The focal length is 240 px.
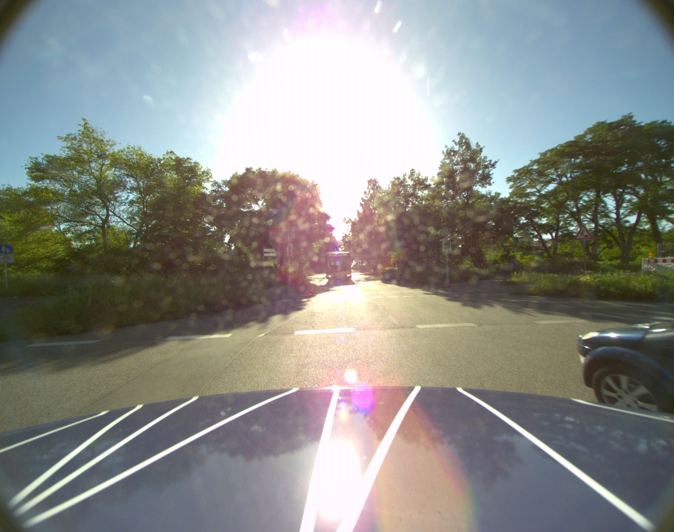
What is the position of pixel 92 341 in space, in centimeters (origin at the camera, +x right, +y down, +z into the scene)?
(-625, 186, 601)

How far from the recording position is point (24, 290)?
12522 mm

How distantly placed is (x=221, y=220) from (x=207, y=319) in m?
13.9

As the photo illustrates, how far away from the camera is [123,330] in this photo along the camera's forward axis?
6853 millimetres

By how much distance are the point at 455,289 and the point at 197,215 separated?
67.5ft

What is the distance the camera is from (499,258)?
3529 cm

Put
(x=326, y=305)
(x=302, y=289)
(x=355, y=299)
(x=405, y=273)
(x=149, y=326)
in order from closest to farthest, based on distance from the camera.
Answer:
1. (x=149, y=326)
2. (x=326, y=305)
3. (x=355, y=299)
4. (x=302, y=289)
5. (x=405, y=273)

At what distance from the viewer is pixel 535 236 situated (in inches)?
1235

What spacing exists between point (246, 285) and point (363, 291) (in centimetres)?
801

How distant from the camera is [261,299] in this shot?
33.2 ft

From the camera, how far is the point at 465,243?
3936 centimetres

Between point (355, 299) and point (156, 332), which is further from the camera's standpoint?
point (355, 299)

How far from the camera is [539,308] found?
25.8 ft

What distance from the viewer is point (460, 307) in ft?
27.6

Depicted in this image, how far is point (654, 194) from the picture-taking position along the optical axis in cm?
2287

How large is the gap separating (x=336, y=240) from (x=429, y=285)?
54021mm

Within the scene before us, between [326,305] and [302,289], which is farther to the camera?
[302,289]

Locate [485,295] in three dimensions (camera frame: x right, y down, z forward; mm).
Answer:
(6950, 1281, 11156)

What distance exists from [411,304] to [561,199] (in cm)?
3419

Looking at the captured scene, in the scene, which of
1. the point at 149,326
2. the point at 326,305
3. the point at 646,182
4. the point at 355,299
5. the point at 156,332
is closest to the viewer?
the point at 156,332

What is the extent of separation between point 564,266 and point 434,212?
13.5 meters

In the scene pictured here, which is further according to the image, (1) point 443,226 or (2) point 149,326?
(1) point 443,226

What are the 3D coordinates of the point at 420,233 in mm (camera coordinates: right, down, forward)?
(8009, -3412, 22937)
